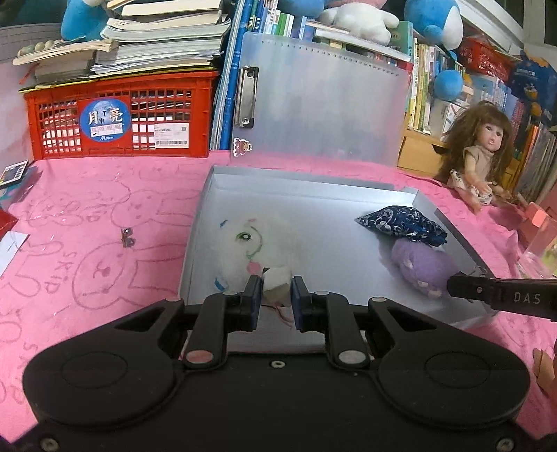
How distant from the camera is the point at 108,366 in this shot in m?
0.05

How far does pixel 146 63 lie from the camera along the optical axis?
0.964 feet

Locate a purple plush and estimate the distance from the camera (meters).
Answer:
(418, 268), 0.209 meters

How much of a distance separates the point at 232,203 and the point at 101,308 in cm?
18.0

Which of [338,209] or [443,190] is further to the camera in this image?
[443,190]

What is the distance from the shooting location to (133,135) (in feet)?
1.23

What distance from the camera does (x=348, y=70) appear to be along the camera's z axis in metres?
0.39

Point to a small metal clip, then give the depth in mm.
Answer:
(128,240), 216 mm

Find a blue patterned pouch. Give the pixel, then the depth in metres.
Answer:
[404, 224], 0.255 metres

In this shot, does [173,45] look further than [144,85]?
No

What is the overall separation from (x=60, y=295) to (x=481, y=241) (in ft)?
1.80

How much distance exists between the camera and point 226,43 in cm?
34.2

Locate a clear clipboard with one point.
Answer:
(324,101)

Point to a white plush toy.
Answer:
(244, 247)

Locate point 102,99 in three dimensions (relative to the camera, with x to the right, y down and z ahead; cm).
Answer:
(-28.9, -19.9, 32.5)

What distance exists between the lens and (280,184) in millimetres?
321

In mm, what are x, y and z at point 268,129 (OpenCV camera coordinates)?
(-13, -146, 406)

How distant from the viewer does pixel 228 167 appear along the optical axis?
12.14 inches

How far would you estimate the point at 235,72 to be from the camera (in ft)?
1.17

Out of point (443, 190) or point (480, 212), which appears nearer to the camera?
point (480, 212)

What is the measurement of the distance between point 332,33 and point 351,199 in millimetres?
305

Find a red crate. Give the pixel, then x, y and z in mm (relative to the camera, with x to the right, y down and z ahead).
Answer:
(118, 115), at (-263, -173, 348)

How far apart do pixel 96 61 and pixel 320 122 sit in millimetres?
400
